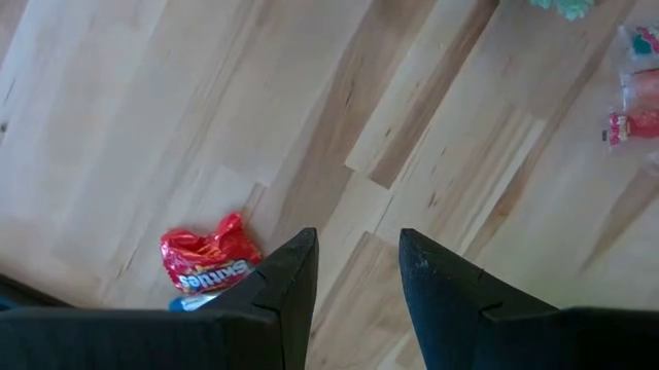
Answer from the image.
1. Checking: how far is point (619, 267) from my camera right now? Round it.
about 30 centimeters
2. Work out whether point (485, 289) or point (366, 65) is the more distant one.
point (366, 65)
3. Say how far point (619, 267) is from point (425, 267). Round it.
about 33 centimeters
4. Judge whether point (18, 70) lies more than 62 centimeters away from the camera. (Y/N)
N
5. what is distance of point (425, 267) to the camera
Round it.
about 8 centimeters
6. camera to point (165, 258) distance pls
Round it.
about 27 centimeters
